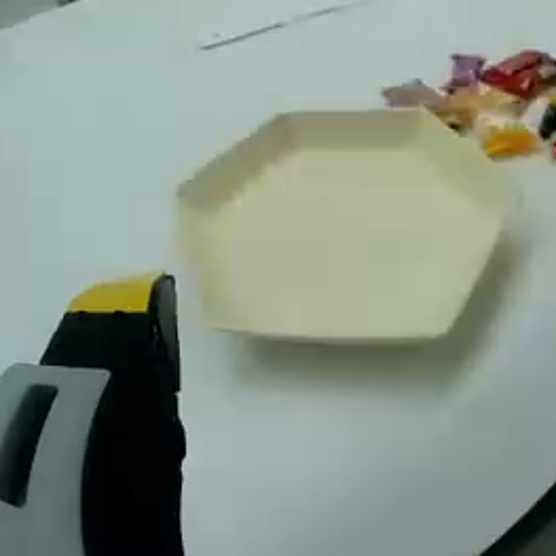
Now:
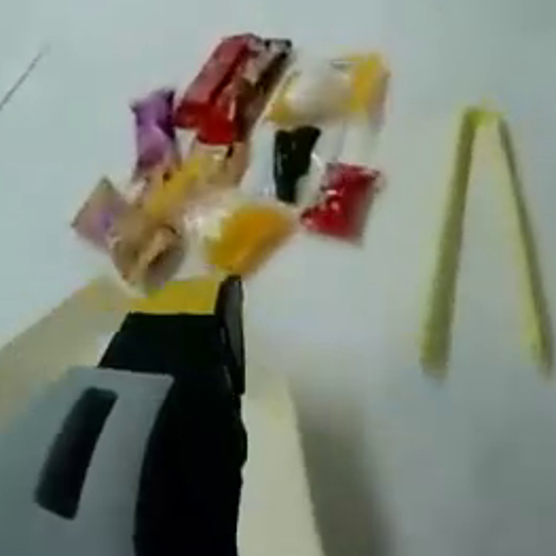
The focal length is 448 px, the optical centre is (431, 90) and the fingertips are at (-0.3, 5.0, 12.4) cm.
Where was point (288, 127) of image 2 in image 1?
out of view
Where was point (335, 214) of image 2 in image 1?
out of view
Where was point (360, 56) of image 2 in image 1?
out of view
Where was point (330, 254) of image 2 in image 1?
out of view
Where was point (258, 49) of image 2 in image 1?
[549, 63]
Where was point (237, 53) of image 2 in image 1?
[535, 60]
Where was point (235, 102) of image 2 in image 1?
[529, 81]
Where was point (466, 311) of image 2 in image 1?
out of view
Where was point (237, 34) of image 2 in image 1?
[537, 50]
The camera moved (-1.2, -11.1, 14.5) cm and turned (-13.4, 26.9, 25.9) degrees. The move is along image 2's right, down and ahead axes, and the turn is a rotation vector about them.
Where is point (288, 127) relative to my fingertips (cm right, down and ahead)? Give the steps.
Same point in image 1: out of view, so can't triangulate
Depth by eye: about 25.7 cm
Right of the camera: about -8.5 cm
Down from the camera: about 2.2 cm
From the fingertips = (right, down, depth) - fingertips = (-8.5, 2.2, 25.7) - (-0.3, 5.0, 12.4) = (-8.2, -2.8, 13.3) cm
Between the fingers? no
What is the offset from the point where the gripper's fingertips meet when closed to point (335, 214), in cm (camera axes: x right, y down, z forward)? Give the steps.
Same point in image 1: out of view, so can't triangulate
Depth by eye: about 21.0 cm
Right of the camera: about -4.7 cm
Down from the camera: about 6.1 cm
From the fingertips = (right, down, depth) - fingertips = (-4.7, 6.1, 21.0) - (-0.3, 5.0, 12.4) = (-4.4, 1.1, 8.6) cm
Between the fingers? no
